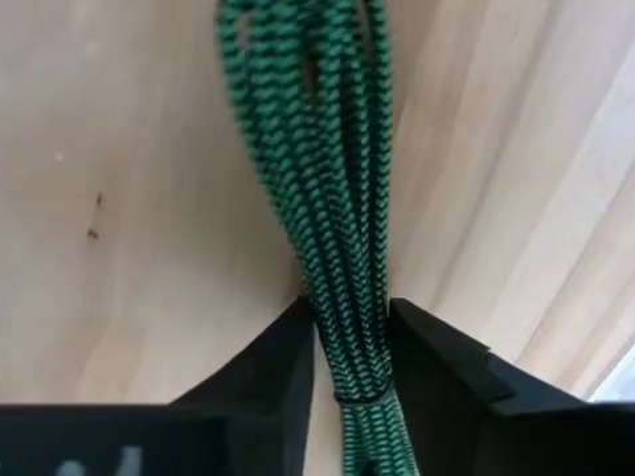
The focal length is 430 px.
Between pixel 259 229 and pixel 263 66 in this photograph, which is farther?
pixel 259 229

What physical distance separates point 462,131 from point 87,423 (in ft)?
0.294

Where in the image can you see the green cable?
[319, 159]

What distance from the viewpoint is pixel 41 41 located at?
73mm

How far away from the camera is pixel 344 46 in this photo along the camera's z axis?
0.077 metres

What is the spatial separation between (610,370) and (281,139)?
5.72 inches

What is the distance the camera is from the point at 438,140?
9.6cm

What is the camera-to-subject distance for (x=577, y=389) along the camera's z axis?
0.151 m

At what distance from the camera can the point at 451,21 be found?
85mm

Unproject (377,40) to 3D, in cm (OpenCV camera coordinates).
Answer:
(1.1, -3.7, 7.9)

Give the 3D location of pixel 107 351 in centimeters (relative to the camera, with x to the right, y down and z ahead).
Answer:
(-5.2, 2.8, 10.5)

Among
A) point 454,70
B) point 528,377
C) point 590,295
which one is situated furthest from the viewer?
point 590,295

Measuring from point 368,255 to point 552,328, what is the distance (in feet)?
0.252

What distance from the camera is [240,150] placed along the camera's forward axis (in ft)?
0.285

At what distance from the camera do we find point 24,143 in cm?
8.0

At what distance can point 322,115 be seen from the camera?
0.081 meters

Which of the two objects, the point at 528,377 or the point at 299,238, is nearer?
the point at 528,377

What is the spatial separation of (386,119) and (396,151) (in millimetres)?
13
